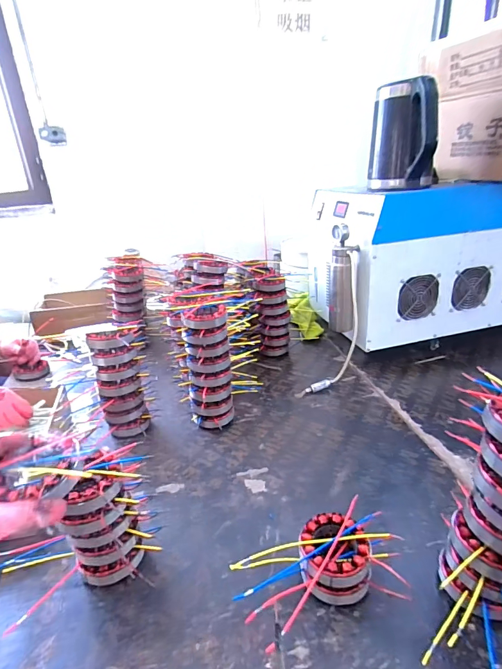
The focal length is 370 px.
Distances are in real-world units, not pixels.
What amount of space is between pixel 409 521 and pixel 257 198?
146.3 cm

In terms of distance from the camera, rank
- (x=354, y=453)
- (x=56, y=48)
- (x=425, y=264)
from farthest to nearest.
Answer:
(x=56, y=48) → (x=425, y=264) → (x=354, y=453)

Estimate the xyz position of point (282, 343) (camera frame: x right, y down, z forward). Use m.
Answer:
(0.087, 0.025, 1.021)

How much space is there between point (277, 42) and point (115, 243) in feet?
3.74

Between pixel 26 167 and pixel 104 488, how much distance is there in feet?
6.21

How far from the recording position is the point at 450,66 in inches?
35.14

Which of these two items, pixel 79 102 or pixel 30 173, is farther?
pixel 30 173

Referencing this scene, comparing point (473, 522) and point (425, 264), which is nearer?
point (473, 522)

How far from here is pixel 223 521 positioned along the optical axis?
1.896 ft

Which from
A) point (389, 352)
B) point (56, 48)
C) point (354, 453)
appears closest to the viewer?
point (354, 453)

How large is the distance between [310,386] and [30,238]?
164.7cm

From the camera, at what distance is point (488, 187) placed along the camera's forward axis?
0.89 metres

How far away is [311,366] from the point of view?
980mm

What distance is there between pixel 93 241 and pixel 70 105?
59.0 centimetres

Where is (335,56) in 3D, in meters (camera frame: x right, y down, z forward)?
(0.331, -1.089, 1.469)

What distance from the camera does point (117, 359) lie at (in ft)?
2.29

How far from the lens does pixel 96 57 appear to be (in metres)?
1.56

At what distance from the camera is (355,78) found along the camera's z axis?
1.47 m

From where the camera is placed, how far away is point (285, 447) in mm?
717

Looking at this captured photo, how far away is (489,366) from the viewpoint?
991 millimetres

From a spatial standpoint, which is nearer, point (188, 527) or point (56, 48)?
point (188, 527)

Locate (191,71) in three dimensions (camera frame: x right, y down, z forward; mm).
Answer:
(-253, -1118, 1593)

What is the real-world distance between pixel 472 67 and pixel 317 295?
2.123ft
